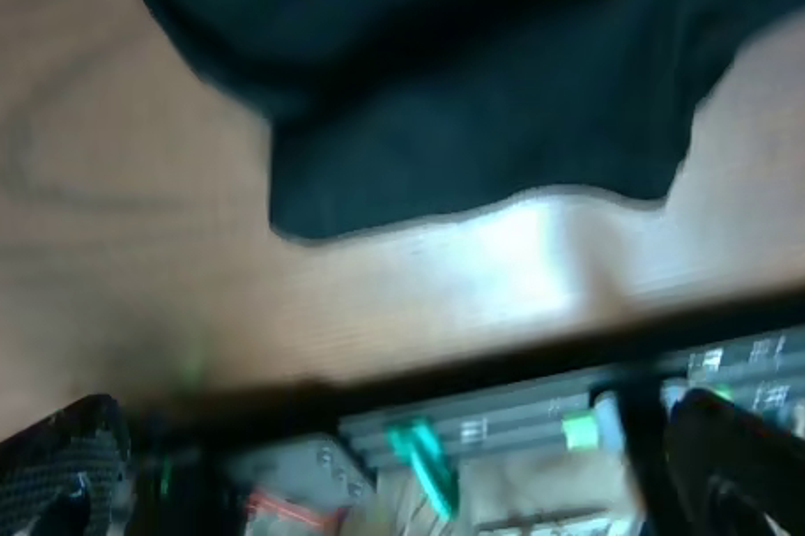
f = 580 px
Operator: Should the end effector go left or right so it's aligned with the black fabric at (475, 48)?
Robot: Looks like right.
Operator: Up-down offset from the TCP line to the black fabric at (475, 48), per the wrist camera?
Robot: The black fabric at (475, 48) is 40 millimetres up.
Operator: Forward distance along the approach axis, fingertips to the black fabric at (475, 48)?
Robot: Still 117 millimetres.
